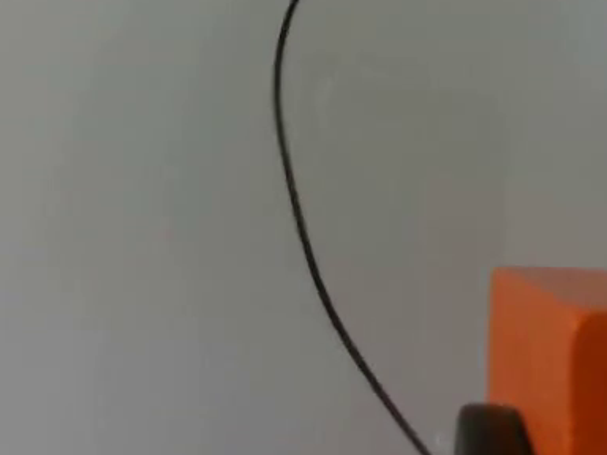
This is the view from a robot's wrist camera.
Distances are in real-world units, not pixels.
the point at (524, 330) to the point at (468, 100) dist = 7.6cm
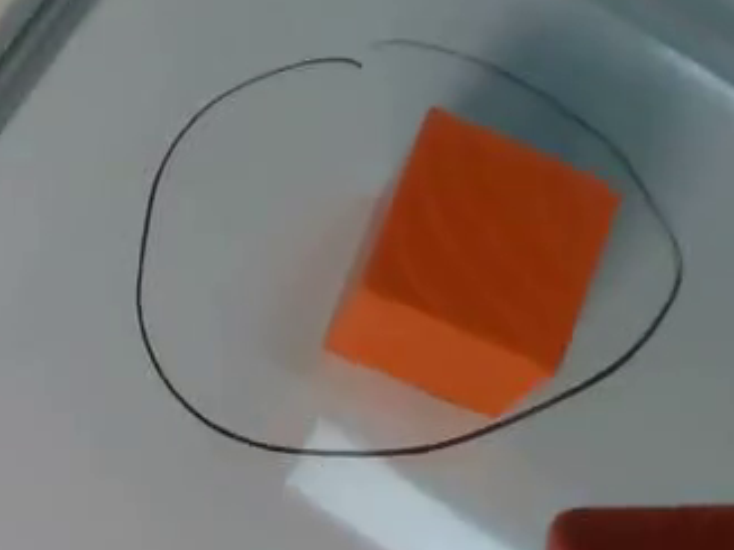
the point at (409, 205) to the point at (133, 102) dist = 9.6cm
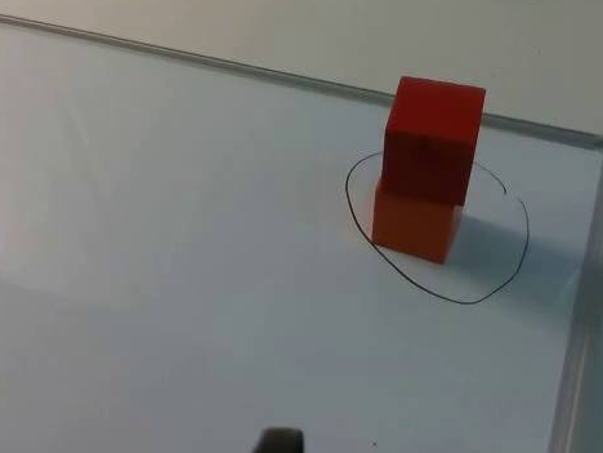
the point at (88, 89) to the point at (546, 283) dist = 38.3cm
